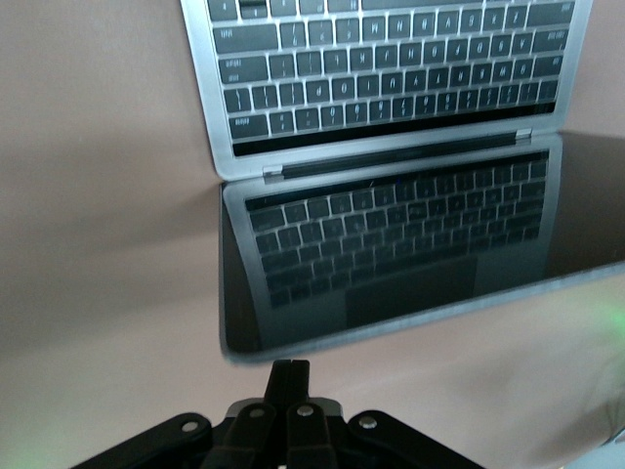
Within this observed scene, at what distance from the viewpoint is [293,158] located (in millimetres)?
290

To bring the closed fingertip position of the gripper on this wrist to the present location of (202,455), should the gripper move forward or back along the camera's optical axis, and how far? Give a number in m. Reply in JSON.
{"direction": "back", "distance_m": 0.060}

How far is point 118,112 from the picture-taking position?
249mm

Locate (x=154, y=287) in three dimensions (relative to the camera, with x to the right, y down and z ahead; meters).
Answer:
(-0.133, 0.041, 0.312)

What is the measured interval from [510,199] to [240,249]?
0.17m

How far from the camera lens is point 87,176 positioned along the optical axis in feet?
0.86

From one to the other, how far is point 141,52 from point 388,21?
167 mm

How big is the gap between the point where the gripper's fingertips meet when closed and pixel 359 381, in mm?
290

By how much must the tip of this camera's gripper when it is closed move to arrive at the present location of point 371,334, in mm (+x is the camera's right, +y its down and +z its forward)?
(32, -25, -16)

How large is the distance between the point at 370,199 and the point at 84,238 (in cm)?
21.2

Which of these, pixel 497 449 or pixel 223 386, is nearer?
pixel 223 386

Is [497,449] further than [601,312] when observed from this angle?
Yes

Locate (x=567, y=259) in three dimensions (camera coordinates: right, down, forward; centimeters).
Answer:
(11.8, 1.0, 17.6)

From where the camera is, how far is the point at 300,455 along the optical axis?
3.52 inches

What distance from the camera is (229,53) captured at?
0.810 ft

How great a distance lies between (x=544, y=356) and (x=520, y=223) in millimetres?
386

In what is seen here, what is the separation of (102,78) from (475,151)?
0.28 metres

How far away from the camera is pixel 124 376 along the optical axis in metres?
0.34

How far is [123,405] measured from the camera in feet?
1.18

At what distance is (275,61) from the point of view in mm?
256

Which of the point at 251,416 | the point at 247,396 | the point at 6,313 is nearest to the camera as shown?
the point at 251,416

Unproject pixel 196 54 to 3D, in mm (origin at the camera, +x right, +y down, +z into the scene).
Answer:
(-77, -119, 242)

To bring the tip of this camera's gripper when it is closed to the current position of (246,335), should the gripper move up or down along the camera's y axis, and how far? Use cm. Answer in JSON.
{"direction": "up", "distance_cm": 2.5}

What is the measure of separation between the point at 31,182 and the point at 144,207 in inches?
2.81

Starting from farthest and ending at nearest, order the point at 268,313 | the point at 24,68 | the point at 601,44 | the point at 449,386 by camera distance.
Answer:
1. the point at 449,386
2. the point at 601,44
3. the point at 24,68
4. the point at 268,313

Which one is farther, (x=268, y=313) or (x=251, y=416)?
(x=268, y=313)

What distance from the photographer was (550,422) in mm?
589
